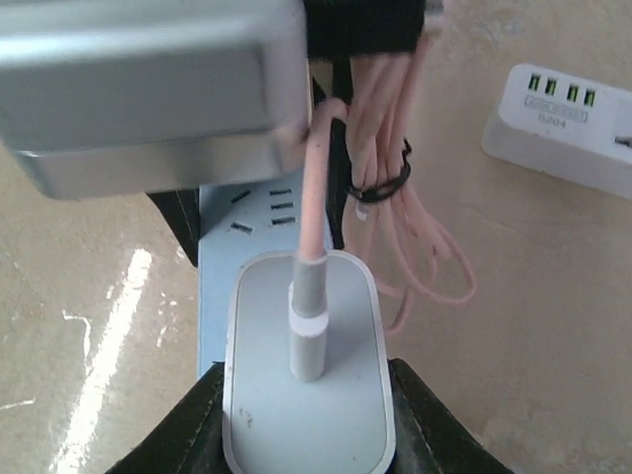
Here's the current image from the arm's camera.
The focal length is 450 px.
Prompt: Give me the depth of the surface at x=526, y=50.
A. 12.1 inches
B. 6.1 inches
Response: A.

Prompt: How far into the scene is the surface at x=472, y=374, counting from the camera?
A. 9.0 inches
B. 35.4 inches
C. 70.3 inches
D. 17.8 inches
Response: A.

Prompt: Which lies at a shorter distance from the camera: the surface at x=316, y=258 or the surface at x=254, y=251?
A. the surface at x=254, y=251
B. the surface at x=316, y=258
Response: B.

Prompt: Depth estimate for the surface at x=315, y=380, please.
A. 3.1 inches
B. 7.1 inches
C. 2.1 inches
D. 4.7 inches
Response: A.

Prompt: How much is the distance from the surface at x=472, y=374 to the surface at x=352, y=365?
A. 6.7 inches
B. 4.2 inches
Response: A.

